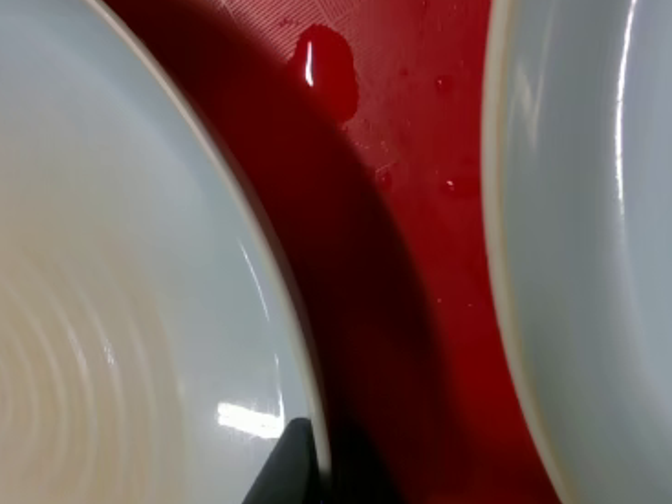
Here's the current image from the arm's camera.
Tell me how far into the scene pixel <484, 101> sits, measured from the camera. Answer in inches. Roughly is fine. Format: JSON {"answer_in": 3}
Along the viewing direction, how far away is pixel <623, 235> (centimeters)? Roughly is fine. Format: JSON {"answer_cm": 7}
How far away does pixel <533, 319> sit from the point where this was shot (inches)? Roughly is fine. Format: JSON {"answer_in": 3}
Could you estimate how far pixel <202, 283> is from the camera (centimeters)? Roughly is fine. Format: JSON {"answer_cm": 10}
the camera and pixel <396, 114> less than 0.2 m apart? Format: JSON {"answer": true}
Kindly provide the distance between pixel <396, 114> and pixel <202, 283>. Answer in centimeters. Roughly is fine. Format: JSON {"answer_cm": 4}
